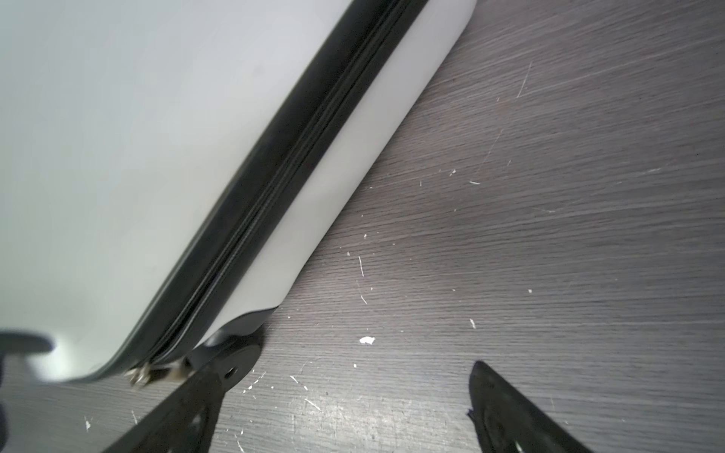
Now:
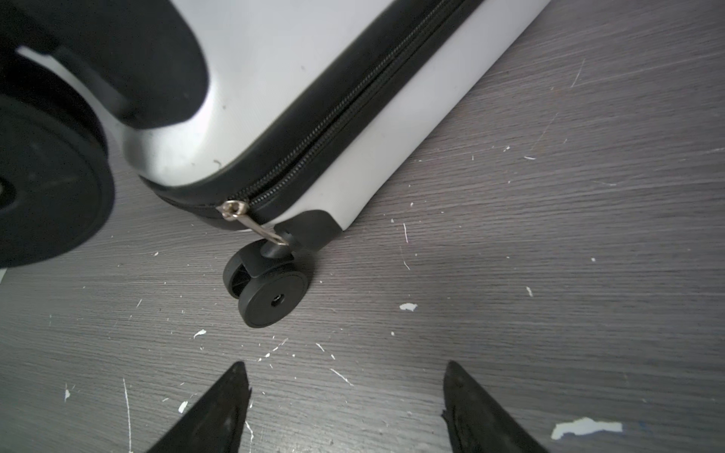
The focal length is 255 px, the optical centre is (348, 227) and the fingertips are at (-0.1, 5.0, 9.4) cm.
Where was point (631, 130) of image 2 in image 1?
[573, 148]
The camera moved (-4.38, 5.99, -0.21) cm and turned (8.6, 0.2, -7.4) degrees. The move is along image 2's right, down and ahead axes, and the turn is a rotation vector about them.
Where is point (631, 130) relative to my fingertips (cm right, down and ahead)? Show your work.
Match in image 1: (573, 148)
Lens distortion: small
With the camera's turn undone = (573, 148) rotated by (-8.6, -0.2, 7.4) degrees = (571, 217)
Shift in y = 217 - 130 = 87 px
Pixels from centre = 217 - 227 = -10 px
Depth = (focal length × move down - pixels from centre × move ahead) / shift = (255 × 5.99 - (-10) × (-0.21)) / 87 = (1527.45 - 2.1) / 87 = 1525.35 / 87 = 17.5 cm
Right of the camera ≈ 19.6 cm
Down from the camera ≈ -6.3 cm
From the fingertips = (right, down, depth) - fingertips = (19.6, -6.3, 17.5) - (-0.1, 5.0, 9.4) = (19.7, -11.3, 8.1) cm
Between the fingers? no
